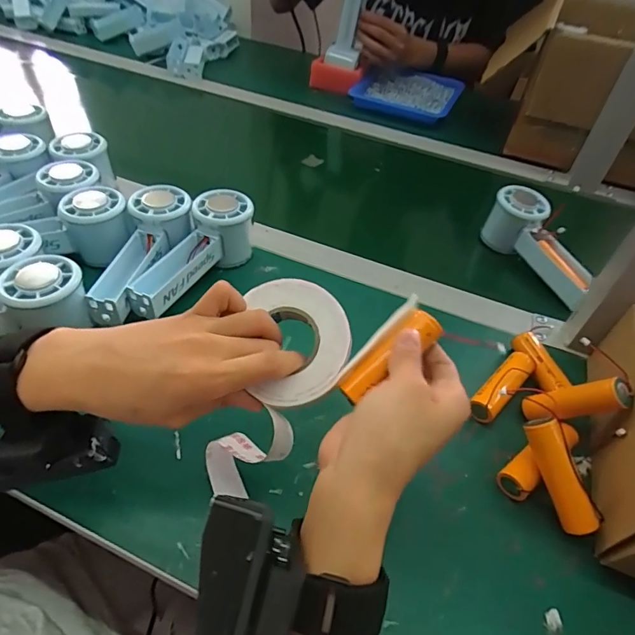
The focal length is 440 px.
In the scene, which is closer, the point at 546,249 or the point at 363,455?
the point at 363,455

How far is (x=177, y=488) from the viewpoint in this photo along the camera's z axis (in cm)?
29.5

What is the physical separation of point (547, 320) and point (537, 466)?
0.187m

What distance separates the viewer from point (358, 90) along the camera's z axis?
2.537 ft

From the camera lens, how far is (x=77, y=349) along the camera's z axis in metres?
0.242

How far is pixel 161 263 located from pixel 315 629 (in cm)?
30.8

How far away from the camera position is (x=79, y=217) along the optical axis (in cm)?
39.6

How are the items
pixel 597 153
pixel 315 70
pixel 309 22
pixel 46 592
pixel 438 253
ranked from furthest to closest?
1. pixel 438 253
2. pixel 309 22
3. pixel 315 70
4. pixel 597 153
5. pixel 46 592

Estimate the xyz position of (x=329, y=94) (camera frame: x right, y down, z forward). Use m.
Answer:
(0.021, -0.399, 0.788)

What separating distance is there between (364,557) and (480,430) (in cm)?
18.5

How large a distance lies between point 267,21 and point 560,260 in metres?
0.877

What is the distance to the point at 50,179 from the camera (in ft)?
1.406

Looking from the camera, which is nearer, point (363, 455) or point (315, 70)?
point (363, 455)

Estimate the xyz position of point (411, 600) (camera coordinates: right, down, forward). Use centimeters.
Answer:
(5.5, 16.6, 25.8)

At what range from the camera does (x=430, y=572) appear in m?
0.268

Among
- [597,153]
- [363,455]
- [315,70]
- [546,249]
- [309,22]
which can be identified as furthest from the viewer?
[309,22]

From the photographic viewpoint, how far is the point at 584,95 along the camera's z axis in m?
0.585

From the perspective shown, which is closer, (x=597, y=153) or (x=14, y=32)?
(x=597, y=153)

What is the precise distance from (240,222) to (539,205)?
0.327 meters

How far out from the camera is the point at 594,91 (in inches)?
22.84

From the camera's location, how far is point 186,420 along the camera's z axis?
247 mm

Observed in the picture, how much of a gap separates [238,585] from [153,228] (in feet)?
1.065

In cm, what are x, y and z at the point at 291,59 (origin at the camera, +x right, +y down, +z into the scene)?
(-5.9, -57.2, 97.7)
